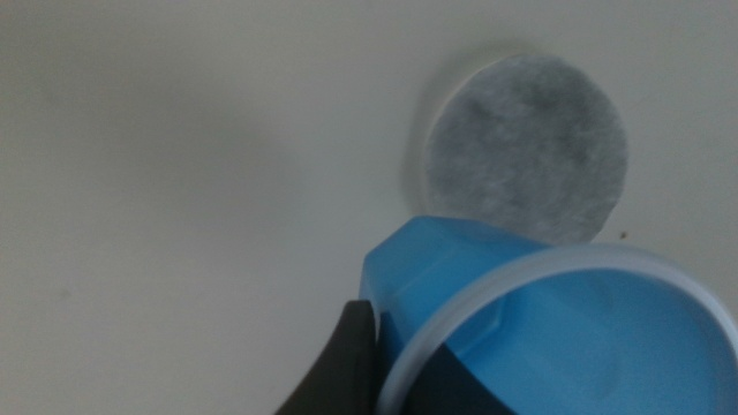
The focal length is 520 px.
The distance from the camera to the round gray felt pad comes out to 21.3 centimetres.
